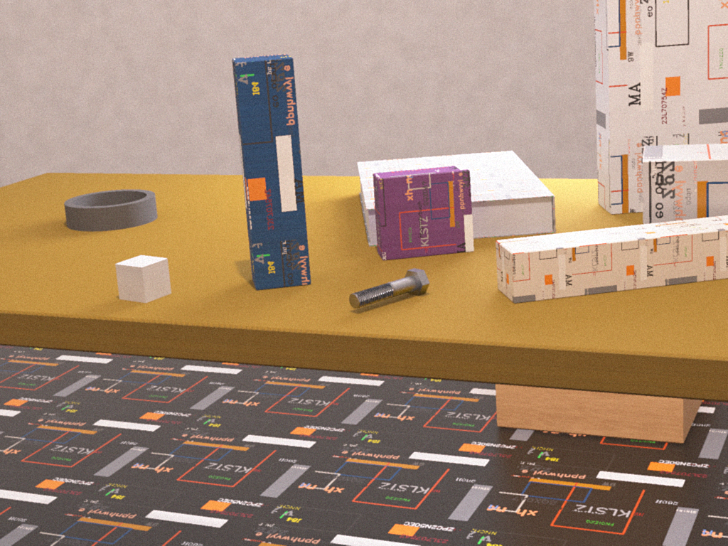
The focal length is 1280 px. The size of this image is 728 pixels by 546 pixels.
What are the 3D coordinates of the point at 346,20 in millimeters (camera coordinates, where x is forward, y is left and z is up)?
(4453, 61, 880)

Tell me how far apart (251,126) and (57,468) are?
1.61 metres

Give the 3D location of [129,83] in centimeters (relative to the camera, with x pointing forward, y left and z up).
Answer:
(446.1, 81.7, 66.1)

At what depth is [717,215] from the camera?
1.01 metres

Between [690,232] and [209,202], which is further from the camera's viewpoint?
[209,202]

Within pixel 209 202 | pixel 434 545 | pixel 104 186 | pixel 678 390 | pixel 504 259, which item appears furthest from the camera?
pixel 434 545

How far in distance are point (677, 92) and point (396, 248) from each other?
0.31 meters

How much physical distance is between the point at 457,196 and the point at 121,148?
3.58 meters

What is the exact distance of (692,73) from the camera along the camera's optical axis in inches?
46.06

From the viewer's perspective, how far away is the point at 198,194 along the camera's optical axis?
143.5 cm

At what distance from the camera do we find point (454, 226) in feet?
3.57

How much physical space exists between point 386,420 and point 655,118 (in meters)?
1.47

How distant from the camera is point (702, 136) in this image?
1.19 metres

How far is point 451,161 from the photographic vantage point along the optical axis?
4.380 feet

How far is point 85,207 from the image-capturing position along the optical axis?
1.28m

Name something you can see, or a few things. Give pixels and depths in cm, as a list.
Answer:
- box (271,170): 100.0 cm

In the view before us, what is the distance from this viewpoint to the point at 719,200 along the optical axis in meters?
1.01

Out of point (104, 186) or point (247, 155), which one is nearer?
point (247, 155)
